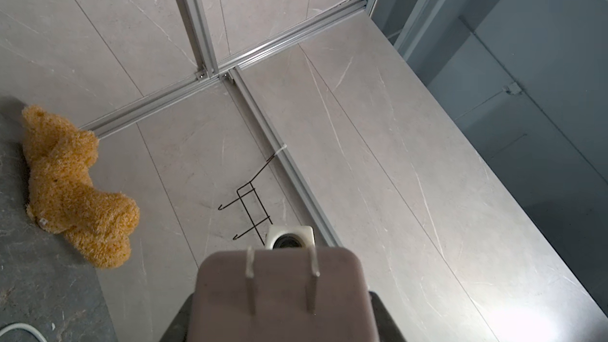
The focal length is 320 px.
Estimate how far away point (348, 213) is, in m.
0.79
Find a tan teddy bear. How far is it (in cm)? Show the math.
Position in the image: (96, 217)
Endpoints: (23, 109), (115, 266)
Apparent size = sqrt((115 - 23)^2 + (266 - 109)^2) = 182 px
Physical size ≈ 31.6 cm
Depth = focal length * physical size / apparent size = 320 * 31.6 / 182 = 55.6 cm
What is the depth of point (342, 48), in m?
0.96
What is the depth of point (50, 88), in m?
0.67
